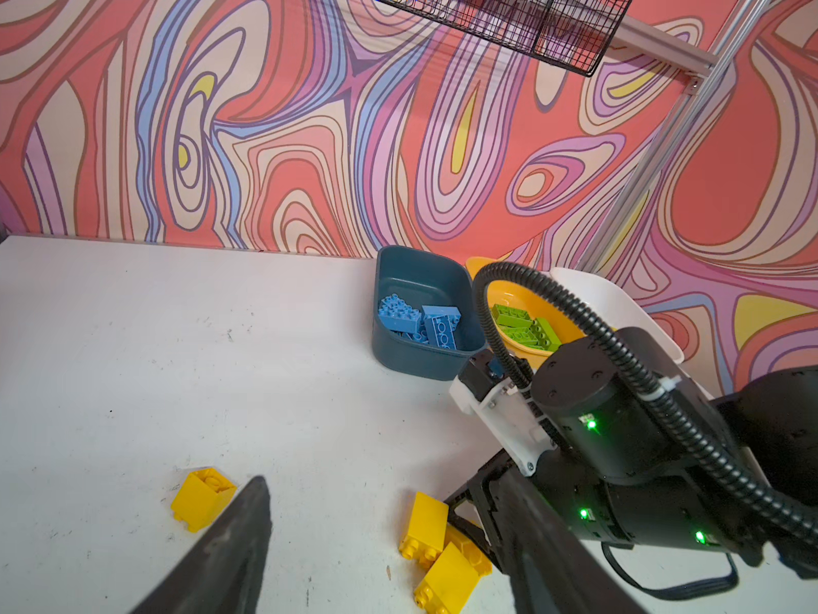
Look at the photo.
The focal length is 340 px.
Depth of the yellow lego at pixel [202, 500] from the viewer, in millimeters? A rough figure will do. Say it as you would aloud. Two hundred eighty millimetres.
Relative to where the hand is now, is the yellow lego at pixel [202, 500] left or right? Left.
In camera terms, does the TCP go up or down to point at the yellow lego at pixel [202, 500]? Down.
